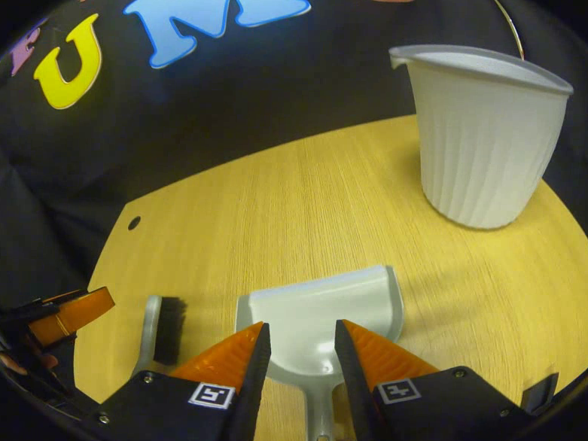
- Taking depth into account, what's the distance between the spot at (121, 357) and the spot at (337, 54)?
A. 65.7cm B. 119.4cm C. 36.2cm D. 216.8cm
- A
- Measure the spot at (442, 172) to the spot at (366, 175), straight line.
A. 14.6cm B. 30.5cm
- A
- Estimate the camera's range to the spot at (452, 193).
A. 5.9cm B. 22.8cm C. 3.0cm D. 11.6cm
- B
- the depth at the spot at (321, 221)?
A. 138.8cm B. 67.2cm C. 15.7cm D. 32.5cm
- D
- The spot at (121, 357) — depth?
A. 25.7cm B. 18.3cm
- A
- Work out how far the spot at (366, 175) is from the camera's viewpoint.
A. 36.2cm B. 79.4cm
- A
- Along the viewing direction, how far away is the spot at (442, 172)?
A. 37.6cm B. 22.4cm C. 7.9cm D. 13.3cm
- B
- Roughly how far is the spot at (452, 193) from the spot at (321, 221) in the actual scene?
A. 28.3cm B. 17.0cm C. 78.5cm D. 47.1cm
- B
